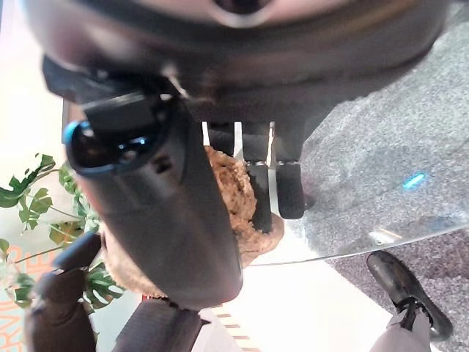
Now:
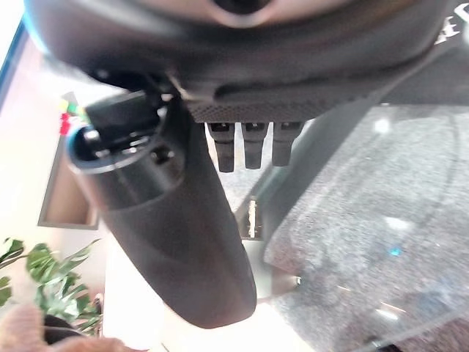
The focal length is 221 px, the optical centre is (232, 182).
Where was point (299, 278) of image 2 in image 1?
[314, 199]
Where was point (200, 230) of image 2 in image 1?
on the gripper
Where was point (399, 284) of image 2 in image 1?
[416, 207]
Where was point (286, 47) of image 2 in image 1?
on the gripper
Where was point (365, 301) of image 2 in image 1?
[377, 221]
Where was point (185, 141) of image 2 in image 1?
on the gripper
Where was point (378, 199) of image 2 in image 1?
[416, 121]
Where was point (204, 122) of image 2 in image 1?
on the gripper
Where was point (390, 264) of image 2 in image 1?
[412, 188]
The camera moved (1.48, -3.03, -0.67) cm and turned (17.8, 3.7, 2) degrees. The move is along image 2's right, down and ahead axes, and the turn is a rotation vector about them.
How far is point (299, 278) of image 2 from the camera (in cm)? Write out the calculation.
In image 1: (314, 199)
Lens distortion: small
With the camera's turn undone = (314, 199) rotated by (-17.8, -3.7, -2) degrees = (305, 268)
Shift in y = 268 - 278 = -10 px
Pixels from centre = 268 - 182 = 86 px
Depth = (focal length · move down - pixels from centre · move ahead) / shift = (221 · (-3.03) - 86 · (-0.67)) / (-10) = (-669.63 - (-57.62)) / (-10) = -612.01 / (-10) = 61.2 cm
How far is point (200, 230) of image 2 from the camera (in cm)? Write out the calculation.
In image 1: it moves with the camera, so can't triangulate
Depth ≈ 7.3 cm
